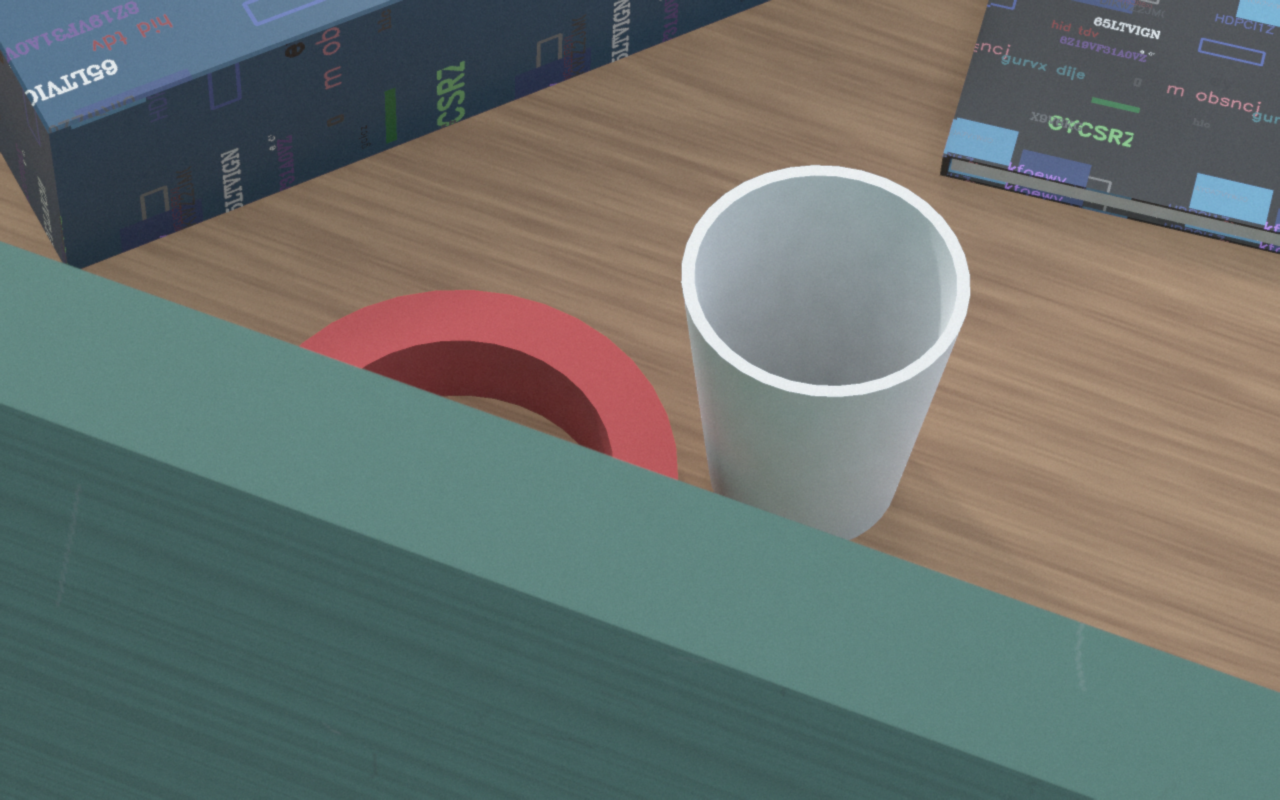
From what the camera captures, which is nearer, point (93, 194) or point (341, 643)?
point (341, 643)

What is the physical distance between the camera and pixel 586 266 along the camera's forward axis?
1027mm

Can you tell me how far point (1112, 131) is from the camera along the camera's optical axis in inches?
41.21

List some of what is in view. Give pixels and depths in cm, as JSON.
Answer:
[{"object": "cup", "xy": [823, 319], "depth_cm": 98.0}]

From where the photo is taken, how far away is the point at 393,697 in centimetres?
45.0

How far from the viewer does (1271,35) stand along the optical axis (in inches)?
42.05

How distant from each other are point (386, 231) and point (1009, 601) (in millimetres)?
622

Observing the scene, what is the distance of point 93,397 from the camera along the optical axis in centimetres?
43.3

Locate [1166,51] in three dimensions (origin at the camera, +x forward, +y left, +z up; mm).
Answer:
(1064, -142, 94)

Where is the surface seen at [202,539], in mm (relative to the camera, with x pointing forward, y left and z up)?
(439, 49, -16)

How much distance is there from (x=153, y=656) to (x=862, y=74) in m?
0.625

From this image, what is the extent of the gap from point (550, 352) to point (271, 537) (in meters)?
0.549

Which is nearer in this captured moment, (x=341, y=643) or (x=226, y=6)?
(x=341, y=643)

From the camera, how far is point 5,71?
3.254ft

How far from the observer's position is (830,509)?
96.0 cm

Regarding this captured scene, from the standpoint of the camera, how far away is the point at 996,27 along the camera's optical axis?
106.7 cm

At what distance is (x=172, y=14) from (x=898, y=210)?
194 mm

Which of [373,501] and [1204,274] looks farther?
[1204,274]
